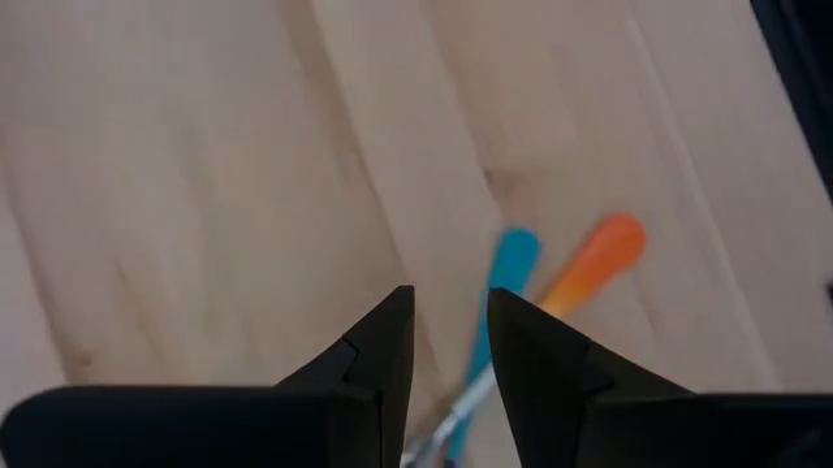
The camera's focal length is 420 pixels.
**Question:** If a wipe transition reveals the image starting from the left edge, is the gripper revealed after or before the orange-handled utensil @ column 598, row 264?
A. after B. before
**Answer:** B

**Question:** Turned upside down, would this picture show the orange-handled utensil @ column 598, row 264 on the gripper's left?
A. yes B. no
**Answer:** A

